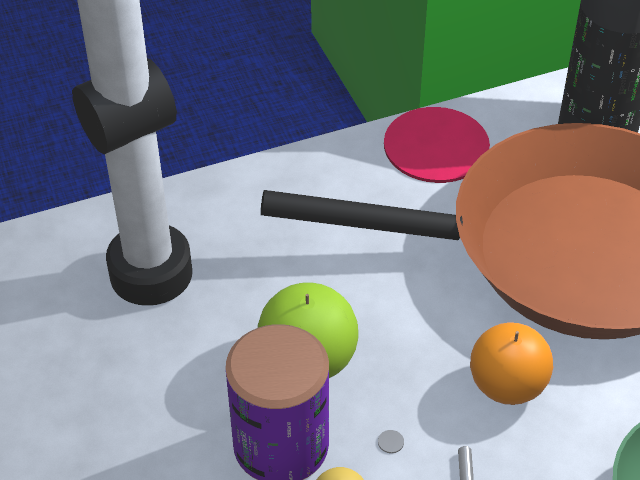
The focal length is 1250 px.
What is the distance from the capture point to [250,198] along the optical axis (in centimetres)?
115.0

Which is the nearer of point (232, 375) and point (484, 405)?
point (232, 375)

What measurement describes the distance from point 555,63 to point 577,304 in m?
1.298

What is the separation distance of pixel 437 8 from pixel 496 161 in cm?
99.5

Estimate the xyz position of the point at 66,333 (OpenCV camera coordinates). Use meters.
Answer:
(-0.212, 0.078, 1.046)

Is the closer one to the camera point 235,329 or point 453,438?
point 453,438

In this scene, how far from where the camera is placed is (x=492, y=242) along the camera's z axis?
1107 millimetres

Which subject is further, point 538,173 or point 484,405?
point 538,173

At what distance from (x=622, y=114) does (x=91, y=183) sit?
147.5 cm

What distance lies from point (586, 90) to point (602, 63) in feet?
0.123

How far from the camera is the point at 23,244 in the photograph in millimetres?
1112

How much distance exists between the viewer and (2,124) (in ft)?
8.340

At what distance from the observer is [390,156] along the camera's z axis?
3.872 ft

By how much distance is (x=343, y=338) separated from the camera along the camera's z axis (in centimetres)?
97.0

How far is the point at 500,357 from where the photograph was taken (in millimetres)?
959

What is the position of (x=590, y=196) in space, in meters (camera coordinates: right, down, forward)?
(0.248, -0.040, 1.144)

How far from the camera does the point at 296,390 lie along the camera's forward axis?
0.873 metres

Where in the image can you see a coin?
(390, 441)
